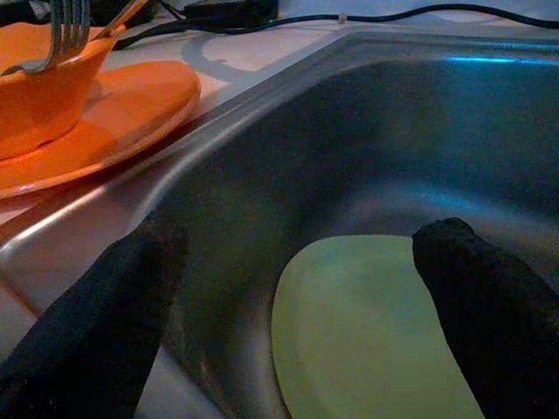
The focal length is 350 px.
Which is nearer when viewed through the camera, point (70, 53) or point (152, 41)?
point (70, 53)

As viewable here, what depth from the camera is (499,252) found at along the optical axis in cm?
7.7

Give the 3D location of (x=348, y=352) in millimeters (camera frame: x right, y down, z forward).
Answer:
(53, 114, 272)

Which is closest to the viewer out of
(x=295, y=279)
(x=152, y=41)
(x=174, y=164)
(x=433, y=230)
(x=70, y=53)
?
(x=433, y=230)

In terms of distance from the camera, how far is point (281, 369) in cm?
27.5

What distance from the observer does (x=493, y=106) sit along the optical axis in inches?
13.10

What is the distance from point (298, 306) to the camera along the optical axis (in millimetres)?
314

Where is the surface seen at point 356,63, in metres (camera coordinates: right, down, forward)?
(0.074, -0.140, 0.345)

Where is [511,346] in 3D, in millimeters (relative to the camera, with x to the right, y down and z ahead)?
(43, 27, 66)

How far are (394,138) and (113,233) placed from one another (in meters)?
0.30

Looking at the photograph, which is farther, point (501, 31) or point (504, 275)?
point (501, 31)

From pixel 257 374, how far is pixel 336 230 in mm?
172

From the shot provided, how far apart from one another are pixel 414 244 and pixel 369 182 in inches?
11.80

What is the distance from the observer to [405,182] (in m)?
0.40

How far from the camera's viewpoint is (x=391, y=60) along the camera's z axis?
345 mm

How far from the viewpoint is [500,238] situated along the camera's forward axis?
0.36 m

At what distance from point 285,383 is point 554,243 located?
0.29 m

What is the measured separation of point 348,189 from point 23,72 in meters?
0.30

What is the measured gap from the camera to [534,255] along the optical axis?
0.34 metres

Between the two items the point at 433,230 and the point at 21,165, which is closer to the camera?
the point at 433,230

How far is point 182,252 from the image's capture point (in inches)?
3.83

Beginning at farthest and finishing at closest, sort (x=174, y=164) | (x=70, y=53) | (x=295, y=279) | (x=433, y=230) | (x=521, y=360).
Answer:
1. (x=295, y=279)
2. (x=174, y=164)
3. (x=70, y=53)
4. (x=433, y=230)
5. (x=521, y=360)

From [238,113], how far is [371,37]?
211mm
